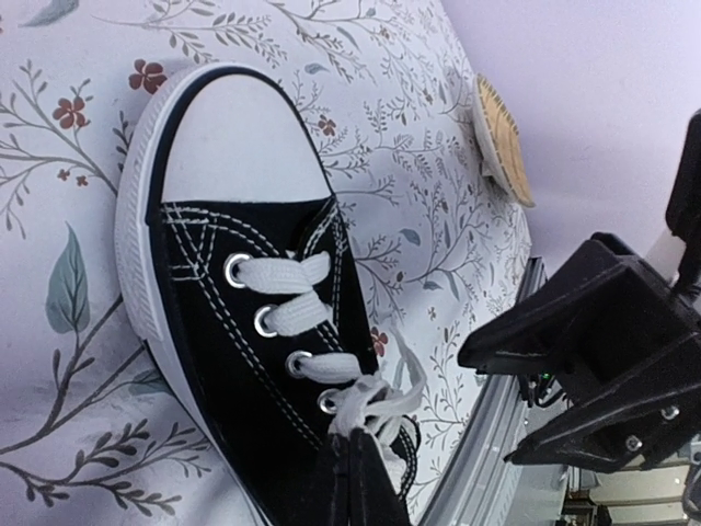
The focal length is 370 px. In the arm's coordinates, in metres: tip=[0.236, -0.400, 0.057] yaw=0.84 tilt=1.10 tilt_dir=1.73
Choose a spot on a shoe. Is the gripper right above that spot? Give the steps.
Shoe: at (244, 304)
Spot straight below the gripper: (295, 438)
Gap right in the image ~ -0.024 m
Gap up in the image ~ 0.039 m
Image right, in the arm's axes = (cos(yaw), sin(yaw)) = (cos(0.84), sin(0.84)) = (0.667, 0.745)
Image up, in the arm's axes = (-sin(yaw), cos(yaw)) = (-0.745, 0.667)
Move = gap right * image right + gap up * image up = -0.024 * (0.667, 0.745) + 0.039 * (-0.745, 0.667) = (-0.045, 0.008) m
Goal = tip + move = (0.236, -0.400) + (-0.045, 0.008) = (0.191, -0.392) m
Distance to move = sqrt((-0.045)**2 + 0.008**2) = 0.046 m
Lined up (within 0.02 m)? 0.046 >= 0.02, so no
